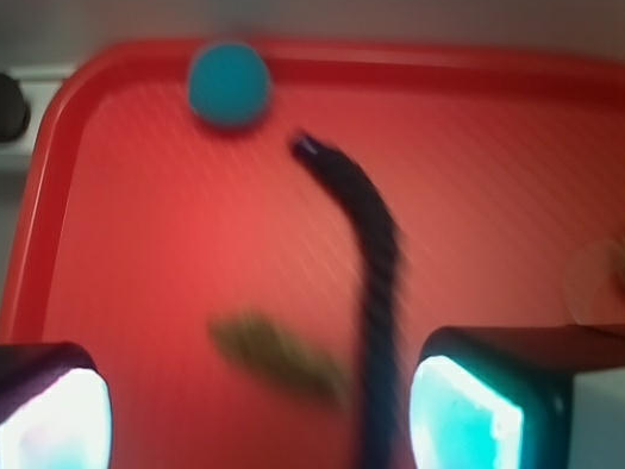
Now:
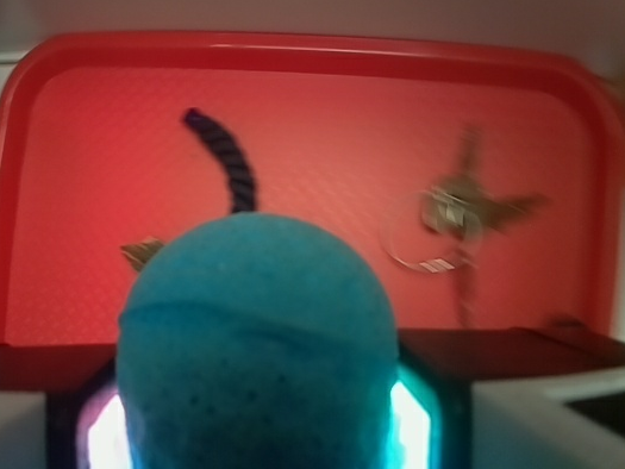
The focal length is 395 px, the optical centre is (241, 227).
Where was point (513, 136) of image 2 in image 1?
out of view
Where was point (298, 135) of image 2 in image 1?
[450, 175]
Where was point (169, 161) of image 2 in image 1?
[271, 205]
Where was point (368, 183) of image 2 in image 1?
[549, 244]
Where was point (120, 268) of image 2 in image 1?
[197, 354]
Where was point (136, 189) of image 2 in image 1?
[223, 243]
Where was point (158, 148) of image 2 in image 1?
[256, 187]
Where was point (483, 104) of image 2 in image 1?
out of view
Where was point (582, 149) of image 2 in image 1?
out of view
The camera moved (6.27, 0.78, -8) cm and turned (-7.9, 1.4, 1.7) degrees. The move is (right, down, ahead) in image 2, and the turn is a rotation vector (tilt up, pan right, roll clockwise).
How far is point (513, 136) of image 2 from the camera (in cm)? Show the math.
In image 1: out of view, so can't triangulate
Depth ≈ 26.2 cm
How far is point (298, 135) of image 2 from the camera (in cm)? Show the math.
In image 1: (450, 175)
Lens distortion: small
With the camera's turn undone = (450, 175) rotated by (7.9, -1.4, -1.7) degrees = (441, 113)
Disparity in x = 441 − 298 = 143 px
Pixels from centre = 441 − 241 = 200 px
Depth = (focal length × move right − pixels from centre × move ahead) / disparity = (395 × 6.27 − 200 × (-8)) / 143 = (2476.65 − (-1600)) / 143 = 4076.65 / 143 = 28.5 cm
